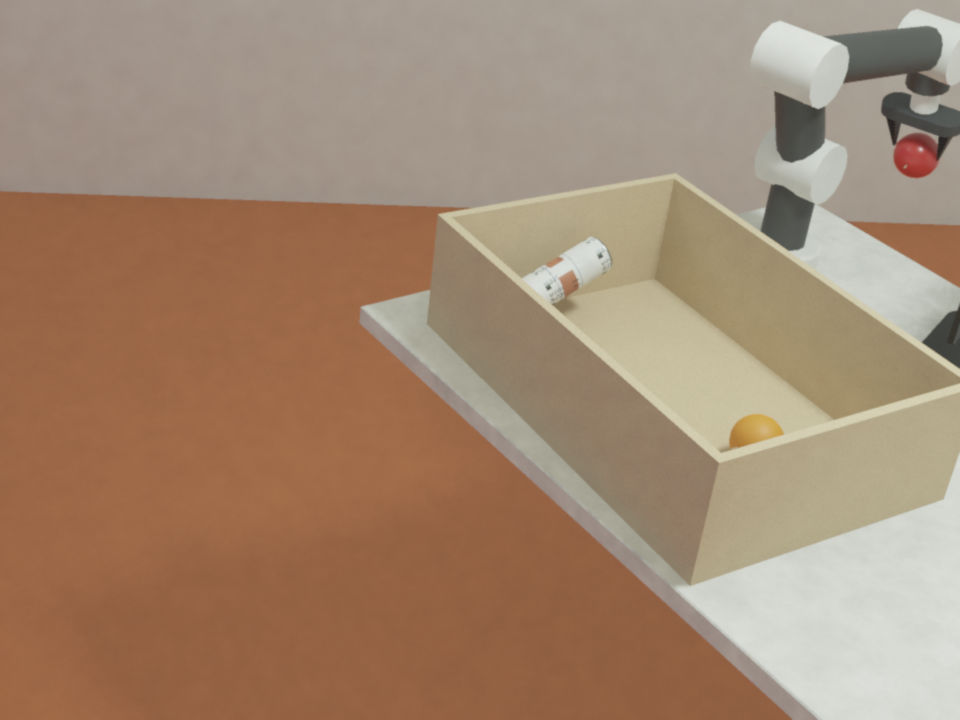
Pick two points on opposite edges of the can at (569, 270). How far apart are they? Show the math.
Physical span ≈ 5.2 cm
Endpoints: (560, 255), (579, 287)
Span in the image = √((579 - 560)² + (287 - 255)²) = 37 px
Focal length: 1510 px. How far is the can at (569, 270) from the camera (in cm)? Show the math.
Distance = focal length · physical span / span in the image = 1510 · 5.2 / 37 = 212.2 cm
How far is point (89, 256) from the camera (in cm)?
401.1
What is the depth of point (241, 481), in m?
3.26
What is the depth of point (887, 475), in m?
1.77
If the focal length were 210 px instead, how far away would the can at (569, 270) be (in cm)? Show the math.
Distance = focal length · physical span / span in the image = 210 · 5.2 / 37 = 29.5 cm
